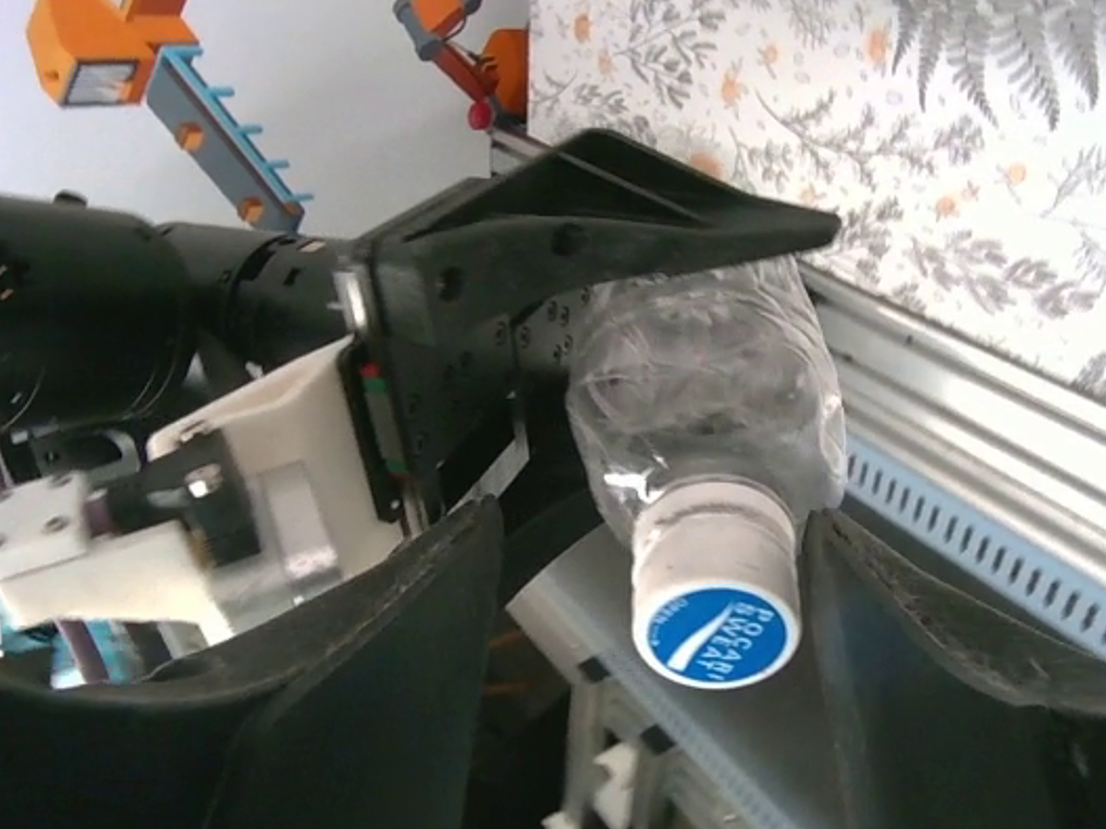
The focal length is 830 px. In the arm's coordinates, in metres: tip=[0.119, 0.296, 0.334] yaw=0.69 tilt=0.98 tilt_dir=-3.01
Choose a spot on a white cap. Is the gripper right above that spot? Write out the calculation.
White cap: at (714, 542)
Spot straight below the gripper: (687, 504)
Gap right in the picture ≈ 0.013 m
Gap up in the picture ≈ 0.001 m
Picture right, in the arm's axes = (cos(yaw), sin(yaw)) = (cos(0.69), sin(0.69)) = (0.771, 0.637)
Picture up, in the arm's axes = (-sin(yaw), cos(yaw)) = (-0.637, 0.771)
Move = gap right · picture right + gap up · picture up = 0.013 · (0.771, 0.637) + 0.001 · (-0.637, 0.771) = (0.009, 0.009) m
New position = tip + move = (0.119, 0.296) + (0.009, 0.009) = (0.128, 0.305) m
Length of the move = √(0.009² + 0.009²) = 0.013 m
Lined up (within 0.02 m)? 0.013 < 0.02, so yes
